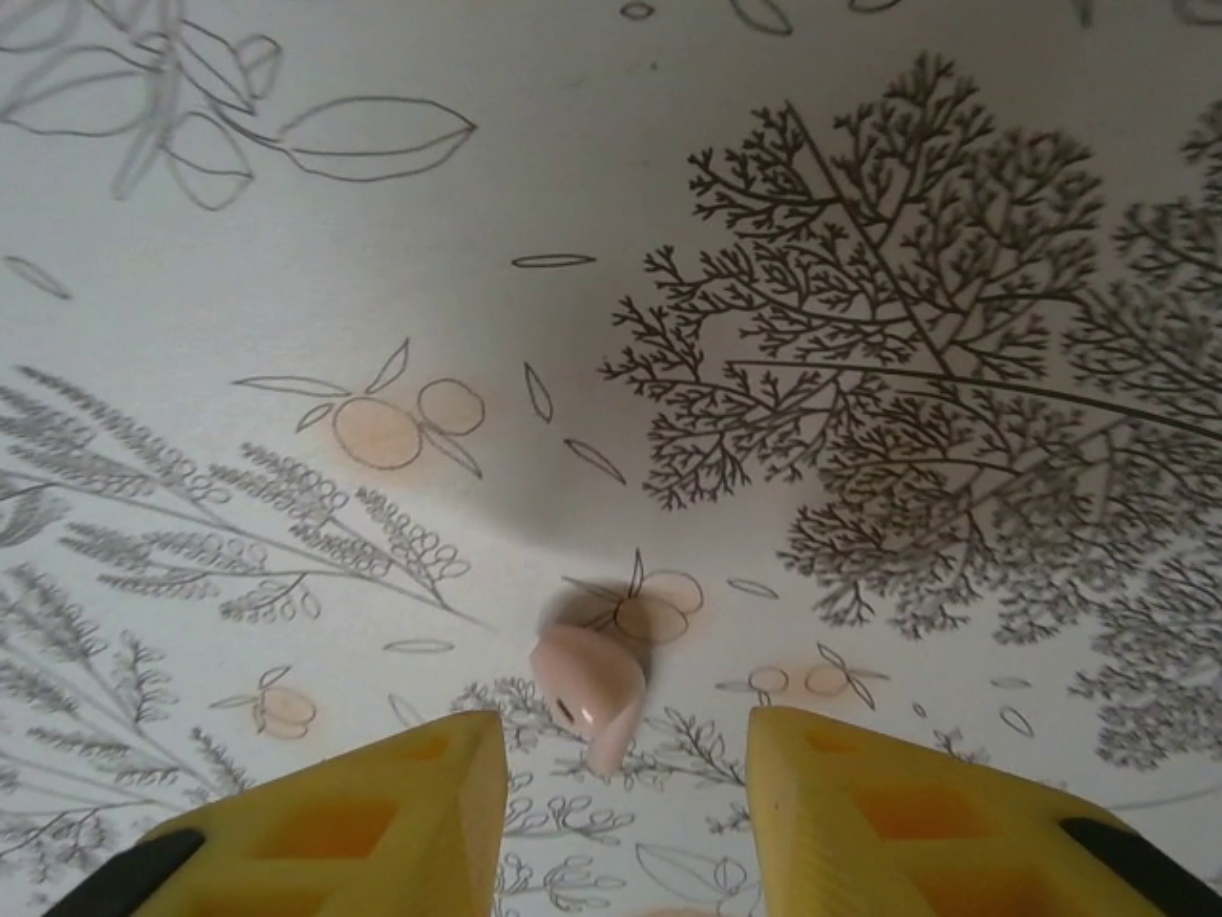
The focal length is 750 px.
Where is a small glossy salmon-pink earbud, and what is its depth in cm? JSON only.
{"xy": [592, 682], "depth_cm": 10.7}
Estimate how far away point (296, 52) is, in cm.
7.4
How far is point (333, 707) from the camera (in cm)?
12.7
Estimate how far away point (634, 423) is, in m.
0.095
